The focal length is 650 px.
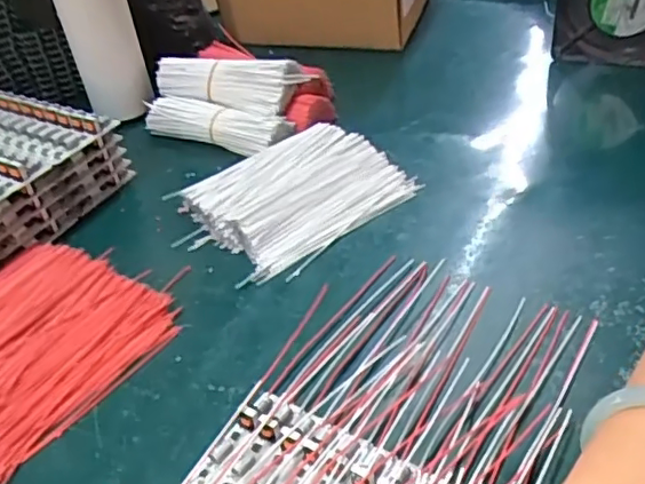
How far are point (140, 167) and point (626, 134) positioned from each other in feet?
1.531

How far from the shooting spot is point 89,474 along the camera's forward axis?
0.340 meters

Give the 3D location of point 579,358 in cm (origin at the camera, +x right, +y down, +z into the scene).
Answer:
(14.8, 6.8, 37.2)

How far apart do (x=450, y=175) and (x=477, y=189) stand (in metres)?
0.032

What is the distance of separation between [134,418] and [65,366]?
2.38 inches

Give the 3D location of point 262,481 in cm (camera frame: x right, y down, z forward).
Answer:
(-3.1, 12.2, 32.5)

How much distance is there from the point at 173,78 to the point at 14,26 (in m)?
0.155

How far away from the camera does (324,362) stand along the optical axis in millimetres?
387

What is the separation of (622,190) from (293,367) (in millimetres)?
303

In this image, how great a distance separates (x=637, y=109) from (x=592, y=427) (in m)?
0.456

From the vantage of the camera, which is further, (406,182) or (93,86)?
(93,86)

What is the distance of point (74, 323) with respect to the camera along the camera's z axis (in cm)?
41.7

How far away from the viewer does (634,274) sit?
421mm

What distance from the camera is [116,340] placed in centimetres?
41.3

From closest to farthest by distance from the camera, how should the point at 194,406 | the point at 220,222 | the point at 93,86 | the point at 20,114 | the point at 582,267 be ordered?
the point at 194,406 → the point at 582,267 → the point at 220,222 → the point at 20,114 → the point at 93,86

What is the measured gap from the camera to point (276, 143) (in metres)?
0.555

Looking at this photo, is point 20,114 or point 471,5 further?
point 471,5

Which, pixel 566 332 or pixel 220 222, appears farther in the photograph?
pixel 220 222

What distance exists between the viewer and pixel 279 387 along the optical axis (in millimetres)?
375

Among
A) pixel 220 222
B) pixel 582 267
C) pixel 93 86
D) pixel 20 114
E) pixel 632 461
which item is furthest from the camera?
pixel 93 86

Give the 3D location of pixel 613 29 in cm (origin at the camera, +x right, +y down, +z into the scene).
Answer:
(27.7, -20.1, 63.5)

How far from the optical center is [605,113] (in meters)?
0.664

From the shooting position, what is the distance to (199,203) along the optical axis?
50.4cm
